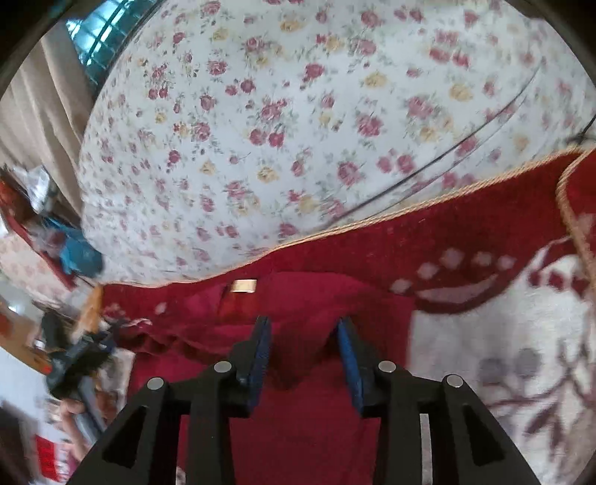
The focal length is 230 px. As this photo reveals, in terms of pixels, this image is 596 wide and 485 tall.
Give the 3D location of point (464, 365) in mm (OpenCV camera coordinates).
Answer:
(121, 75, 125)

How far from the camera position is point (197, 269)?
43.0 cm

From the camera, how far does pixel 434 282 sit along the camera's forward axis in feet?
0.59

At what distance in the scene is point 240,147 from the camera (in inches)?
10.84

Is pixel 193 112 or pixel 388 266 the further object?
pixel 193 112

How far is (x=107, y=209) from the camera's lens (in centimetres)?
48.0

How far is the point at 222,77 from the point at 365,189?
10.09 inches

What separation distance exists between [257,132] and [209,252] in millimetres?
223

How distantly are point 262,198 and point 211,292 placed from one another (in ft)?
0.56

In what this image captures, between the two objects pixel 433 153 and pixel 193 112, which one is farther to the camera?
pixel 193 112

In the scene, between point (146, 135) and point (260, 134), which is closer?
point (260, 134)

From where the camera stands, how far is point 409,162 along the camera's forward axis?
0.21 meters

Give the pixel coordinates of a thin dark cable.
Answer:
(436, 158)

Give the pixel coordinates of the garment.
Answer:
(298, 351)

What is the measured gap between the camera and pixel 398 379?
0.227 ft

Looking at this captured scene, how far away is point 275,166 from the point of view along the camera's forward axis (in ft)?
0.89

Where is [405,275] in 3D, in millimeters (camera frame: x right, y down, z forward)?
(102, 10, 205)

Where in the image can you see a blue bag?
(78, 254)

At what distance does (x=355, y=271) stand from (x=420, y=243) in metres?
0.08

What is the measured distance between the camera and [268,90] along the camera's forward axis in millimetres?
234
